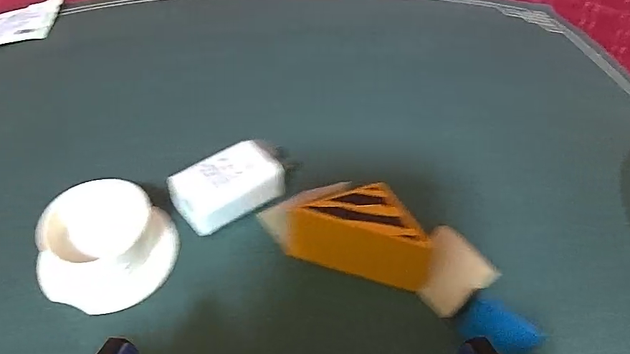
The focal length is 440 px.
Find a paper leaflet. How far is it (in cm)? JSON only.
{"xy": [4, 35], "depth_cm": 36.0}
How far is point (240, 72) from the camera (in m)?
0.304
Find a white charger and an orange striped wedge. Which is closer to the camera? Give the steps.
White charger: pixel (230, 185), depth ≈ 19.2 cm
Orange striped wedge: pixel (363, 236), depth ≈ 17.0 cm
Depths: 17.0 < 19.2
Closer to the camera: orange striped wedge
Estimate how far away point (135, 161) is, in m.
0.234
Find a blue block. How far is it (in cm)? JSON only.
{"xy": [502, 329], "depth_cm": 15.2}
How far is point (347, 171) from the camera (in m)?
0.234
